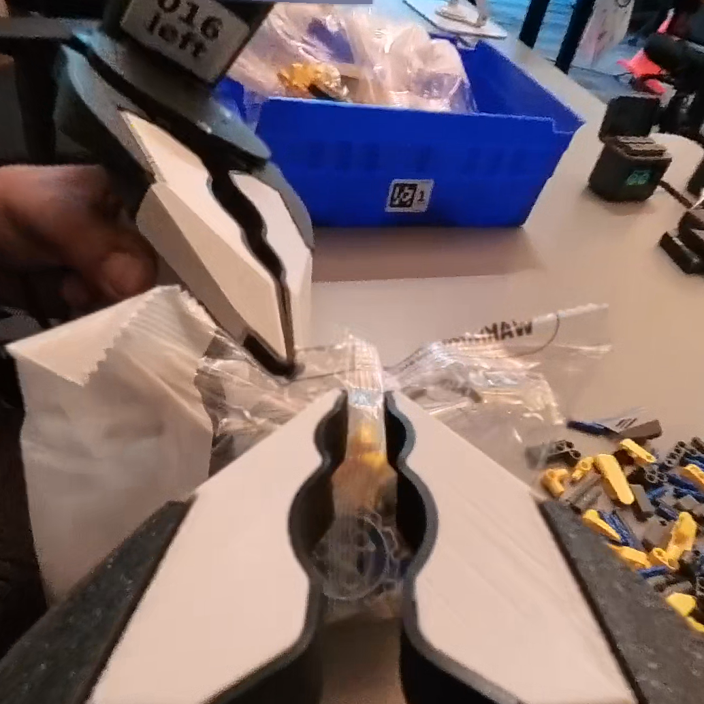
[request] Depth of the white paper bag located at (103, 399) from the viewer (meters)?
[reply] About 0.132 m.
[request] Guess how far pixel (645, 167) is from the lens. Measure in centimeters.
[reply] About 64.7 cm.
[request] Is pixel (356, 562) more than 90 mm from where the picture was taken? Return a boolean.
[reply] True
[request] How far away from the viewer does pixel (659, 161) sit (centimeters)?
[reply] About 64.9 cm.
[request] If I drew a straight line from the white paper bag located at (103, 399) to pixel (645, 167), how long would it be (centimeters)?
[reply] About 67.7 cm.
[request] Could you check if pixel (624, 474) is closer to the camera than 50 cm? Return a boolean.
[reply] True
